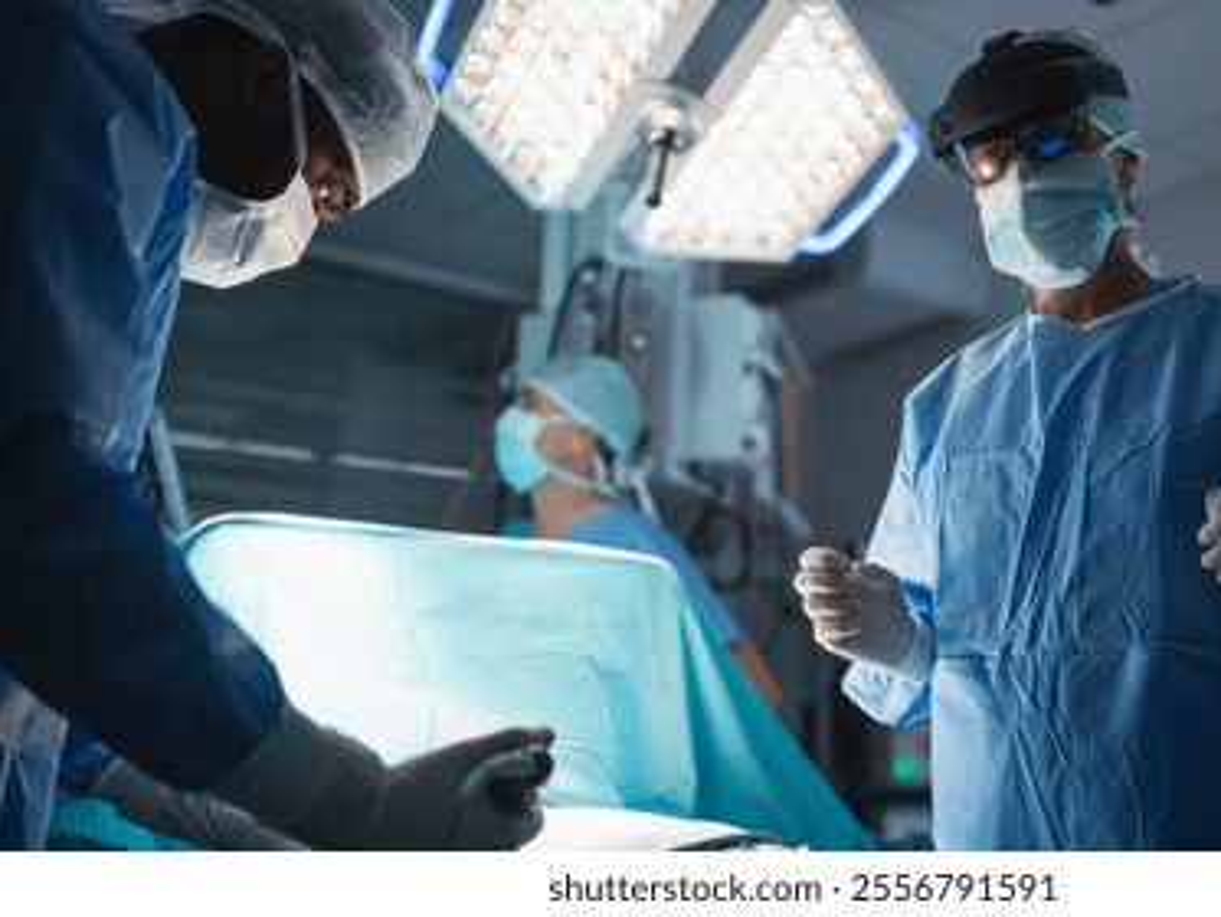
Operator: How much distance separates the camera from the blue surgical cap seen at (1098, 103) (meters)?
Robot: ~1.70 m
